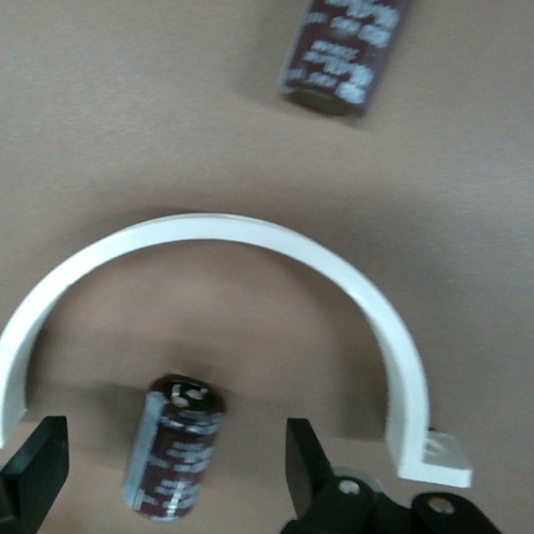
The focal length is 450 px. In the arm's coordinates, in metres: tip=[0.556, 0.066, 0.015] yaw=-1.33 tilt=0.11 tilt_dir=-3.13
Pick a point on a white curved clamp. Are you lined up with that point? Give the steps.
White curved clamp: at (212, 234)
Spot straight below the gripper: (175, 449)
Offset right in the image ≈ 0.015 m
Offset up in the image ≈ 0.079 m
Image right, in the arm's axes = (cos(yaw), sin(yaw)) = (cos(-1.33), sin(-1.33)) = (0.238, -0.971)
Image up, in the arm's axes = (-sin(yaw), cos(yaw)) = (0.971, 0.238)
Move = offset right × image right + offset up × image up = 0.015 × (0.238, -0.971) + 0.079 × (0.971, 0.238) = (0.080, 0.004) m
Goal = tip + move = (0.556, 0.066) + (0.080, 0.004) = (0.636, 0.070) m
Distance to move = √(0.080² + 0.004²) = 0.080 m
Lined up (within 0.02 m)? 0.080 ≥ 0.02, so no
